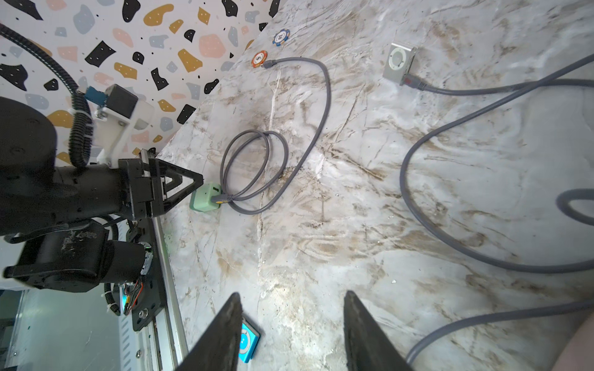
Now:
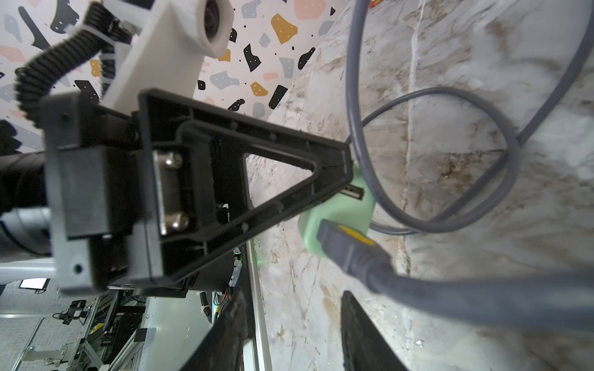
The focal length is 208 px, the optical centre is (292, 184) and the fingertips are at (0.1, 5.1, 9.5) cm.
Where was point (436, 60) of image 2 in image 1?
[281, 115]
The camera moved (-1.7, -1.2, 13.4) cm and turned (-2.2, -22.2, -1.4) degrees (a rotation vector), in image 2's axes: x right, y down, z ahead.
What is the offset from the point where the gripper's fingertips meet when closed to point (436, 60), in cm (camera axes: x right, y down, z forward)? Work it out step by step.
In image 1: (281, 115)
Lens distortion: small
Corrected for the turn = (281, 115) rotated by (2.2, 22.2, 1.4) degrees = (367, 102)
Parallax in x = 367 − 436 = -69 px
Pixels from centre = 367 − 292 = 75 px
Depth = (focal length × move right − pixels from centre × move ahead) / parallax = (208 × (-1.7) − 75 × 13.4) / (-69) = (-353.6 − 1005) / (-69) = -1358.6 / (-69) = 19.7 cm
Right of the camera ≈ 13.6 cm
Down from the camera ≈ -11.0 cm
From the fingertips = (right, down, depth) − fingertips = (13.6, -11.0, 19.7) − (0.1, 5.1, 9.5) = (13.5, -16.1, 10.2) cm
Between the fingers? no
